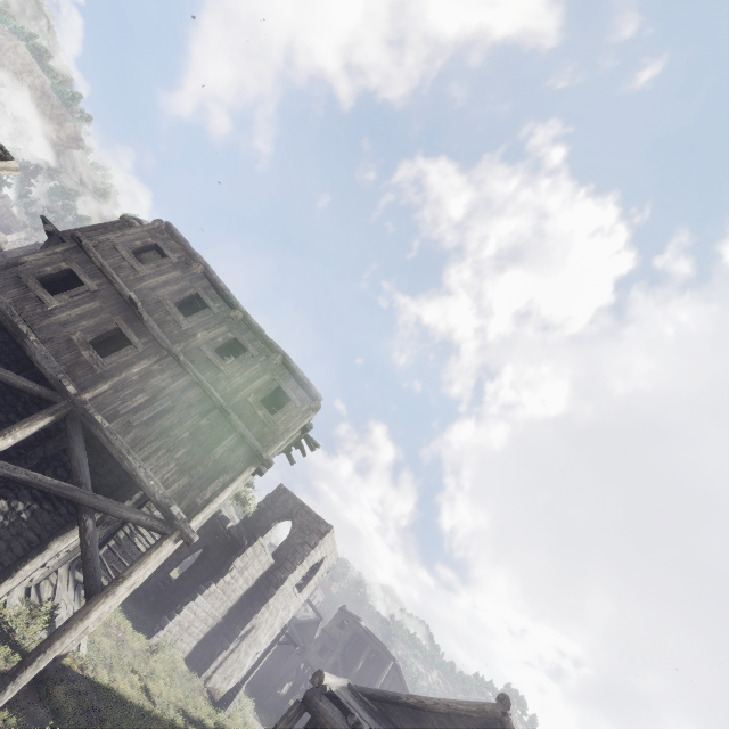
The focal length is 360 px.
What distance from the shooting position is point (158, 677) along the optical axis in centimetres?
1727

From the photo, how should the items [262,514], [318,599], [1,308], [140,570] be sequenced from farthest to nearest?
1. [318,599]
2. [262,514]
3. [1,308]
4. [140,570]

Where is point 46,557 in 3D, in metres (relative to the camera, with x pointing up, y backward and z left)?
(-5.36, -10.12, 8.84)

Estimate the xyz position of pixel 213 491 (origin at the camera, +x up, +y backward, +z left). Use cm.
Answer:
(-372, -1067, 442)

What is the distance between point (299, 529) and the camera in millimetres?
27625

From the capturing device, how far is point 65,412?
9875mm

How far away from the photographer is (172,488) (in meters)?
10.3

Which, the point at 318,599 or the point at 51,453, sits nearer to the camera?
the point at 51,453

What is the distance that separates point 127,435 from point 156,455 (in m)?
0.96

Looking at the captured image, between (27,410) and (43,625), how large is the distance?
6.46 m

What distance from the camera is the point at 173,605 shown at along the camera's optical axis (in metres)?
23.7

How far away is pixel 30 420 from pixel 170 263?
6.46 meters

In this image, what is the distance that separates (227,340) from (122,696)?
12.6 m

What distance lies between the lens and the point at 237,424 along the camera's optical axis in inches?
459

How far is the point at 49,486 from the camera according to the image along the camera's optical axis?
29.7ft

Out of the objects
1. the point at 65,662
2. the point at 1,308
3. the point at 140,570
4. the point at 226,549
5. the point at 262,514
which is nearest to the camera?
the point at 140,570

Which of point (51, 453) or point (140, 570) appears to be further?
point (51, 453)

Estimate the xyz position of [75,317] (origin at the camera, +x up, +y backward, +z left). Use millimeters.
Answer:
(1417, -10930, 8658)

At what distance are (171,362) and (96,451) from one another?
3710mm

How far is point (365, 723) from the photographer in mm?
10586

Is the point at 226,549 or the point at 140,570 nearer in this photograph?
the point at 140,570

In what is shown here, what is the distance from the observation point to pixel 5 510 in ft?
33.3

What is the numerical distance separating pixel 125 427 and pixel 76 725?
737cm
